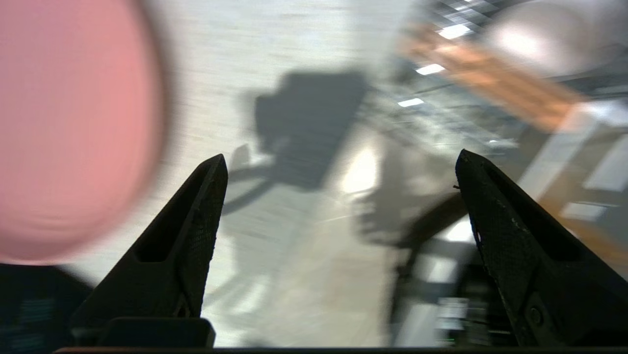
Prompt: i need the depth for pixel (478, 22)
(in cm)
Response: I'd say 14.7 cm.

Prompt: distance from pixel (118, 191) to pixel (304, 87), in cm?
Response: Roughly 13.4 cm.

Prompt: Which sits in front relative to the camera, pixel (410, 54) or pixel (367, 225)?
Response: I'd say pixel (410, 54).

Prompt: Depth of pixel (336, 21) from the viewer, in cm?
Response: Looks like 15.9 cm.

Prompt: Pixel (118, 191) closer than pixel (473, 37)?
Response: No.

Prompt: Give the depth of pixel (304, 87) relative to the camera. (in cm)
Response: About 17.0 cm from the camera.

